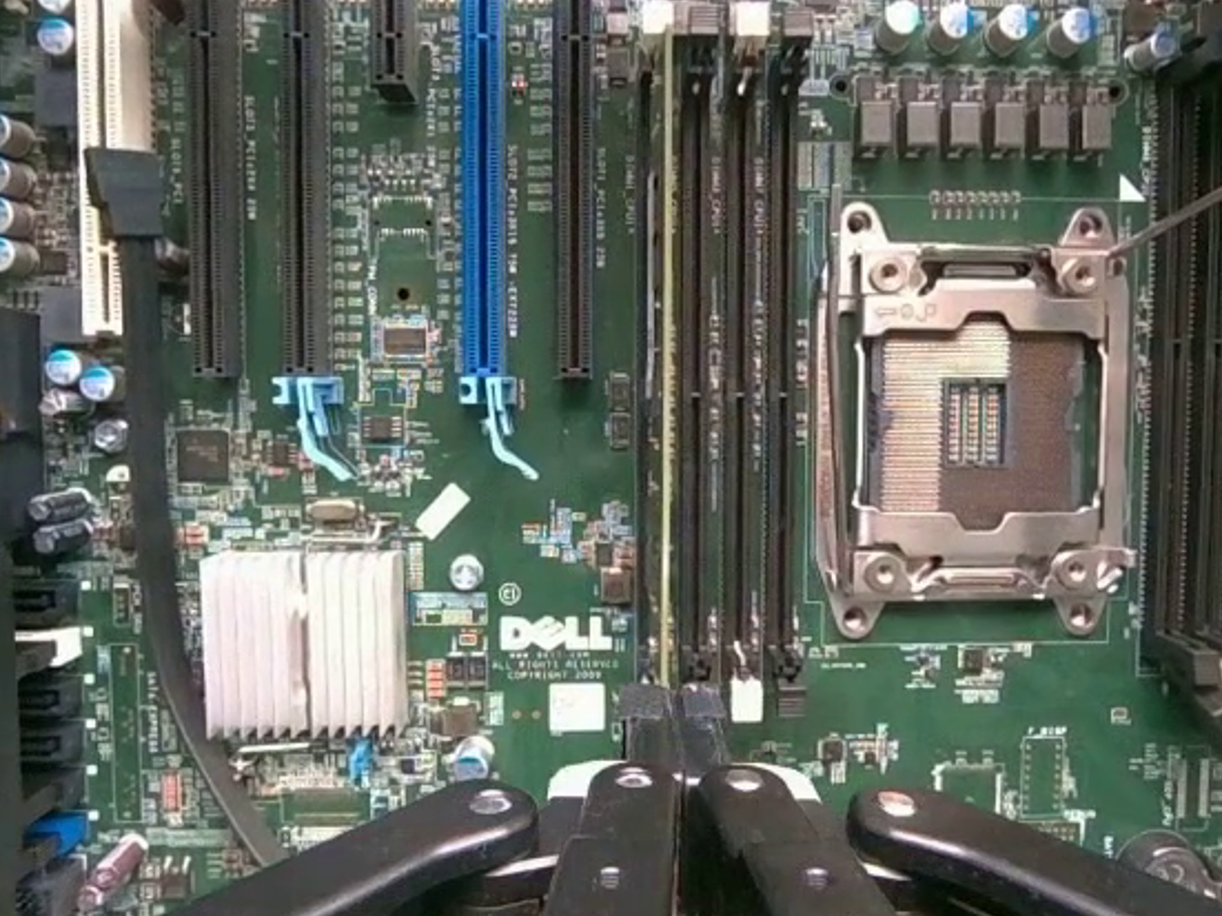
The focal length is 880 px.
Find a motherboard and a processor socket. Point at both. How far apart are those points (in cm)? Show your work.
Motherboard: at (597, 311), depth ≈ 20.6 cm
Processor socket: at (970, 364), depth ≈ 20.6 cm
Offset across the image ≈ 8.9 cm
Depth offset = 20.6 - 20.6 = 0.0 cm
Total distance = √(offset across the image² + depth offset²) = √(8.9² + 0.0²) = 8.9 cm
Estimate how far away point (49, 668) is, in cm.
20.3
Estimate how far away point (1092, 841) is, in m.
0.216
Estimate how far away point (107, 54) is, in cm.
18.4
